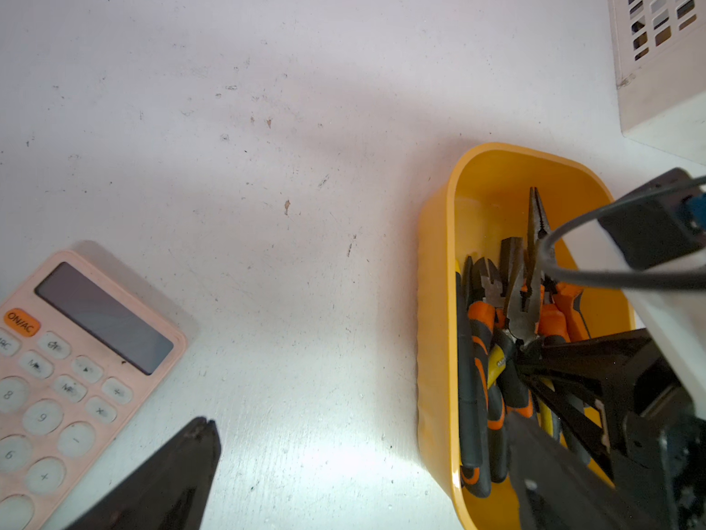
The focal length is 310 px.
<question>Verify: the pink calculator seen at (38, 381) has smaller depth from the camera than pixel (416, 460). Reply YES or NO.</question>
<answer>YES</answer>
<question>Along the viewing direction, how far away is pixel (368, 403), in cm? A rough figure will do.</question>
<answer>Estimated at 23 centimetres.</answer>
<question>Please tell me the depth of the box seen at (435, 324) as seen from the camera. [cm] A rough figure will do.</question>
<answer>The camera is 20 centimetres from the box seen at (435, 324).</answer>
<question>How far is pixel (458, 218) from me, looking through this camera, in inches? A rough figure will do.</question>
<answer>That's 11 inches.</answer>
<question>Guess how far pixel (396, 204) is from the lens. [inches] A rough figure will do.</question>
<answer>I'd estimate 10 inches.</answer>
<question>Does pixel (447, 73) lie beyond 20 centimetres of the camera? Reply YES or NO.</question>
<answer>YES</answer>
